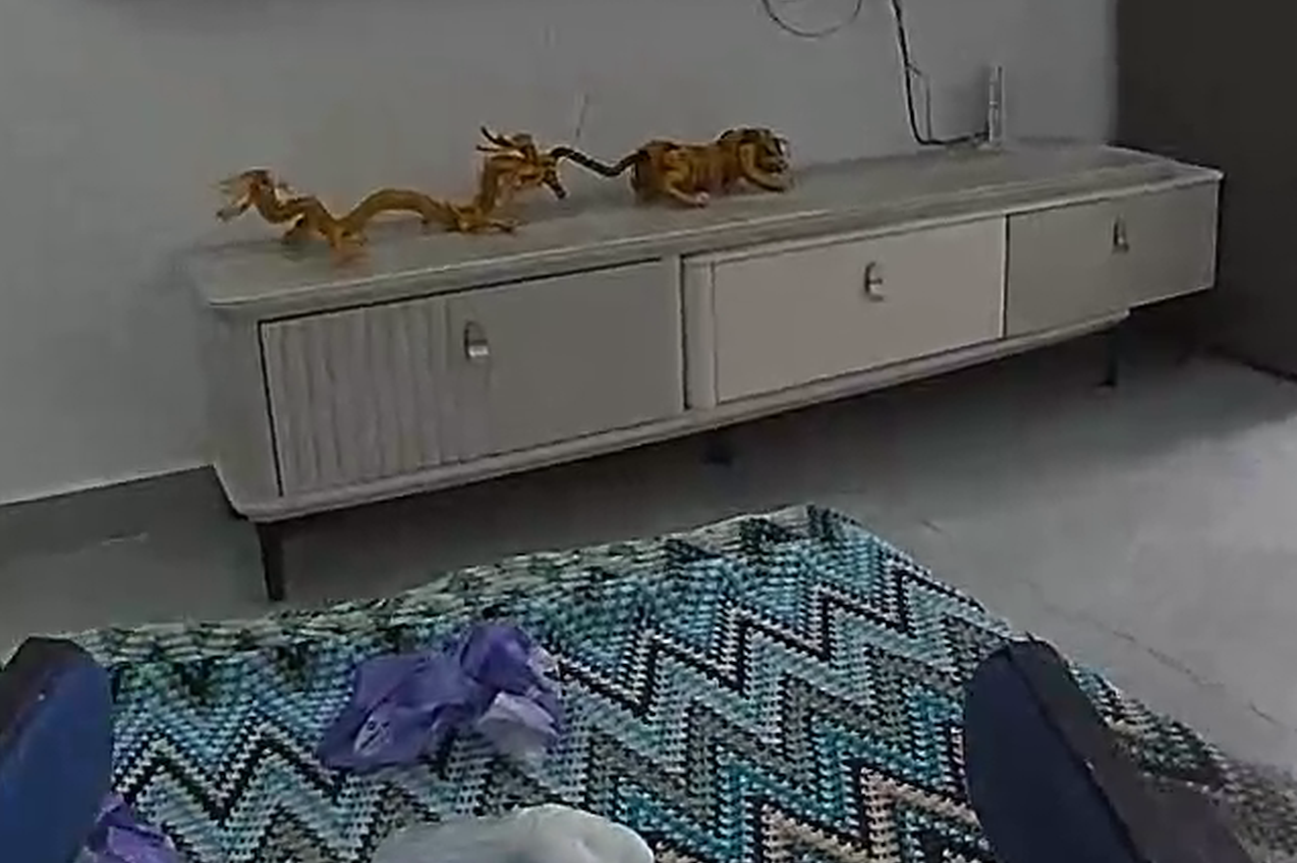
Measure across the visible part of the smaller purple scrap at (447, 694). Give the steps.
Actual size ≈ 8.2 cm
Opposite edges: (346, 700), (557, 688)
Apparent size = √((557 − 346)² + (700 − 688)²) = 211 px
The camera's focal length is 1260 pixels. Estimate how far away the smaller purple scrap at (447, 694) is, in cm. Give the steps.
Distance from the camera = focal length × actual size ÷ apparent size = 1260 × 8.2 ÷ 211 = 49.0 cm
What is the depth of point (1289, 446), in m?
1.730
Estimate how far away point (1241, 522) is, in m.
1.515
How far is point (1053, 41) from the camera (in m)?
2.208
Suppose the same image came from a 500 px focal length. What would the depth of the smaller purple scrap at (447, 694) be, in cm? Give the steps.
Distance from the camera = focal length × actual size ÷ apparent size = 500 × 8.2 ÷ 211 = 19.4 cm
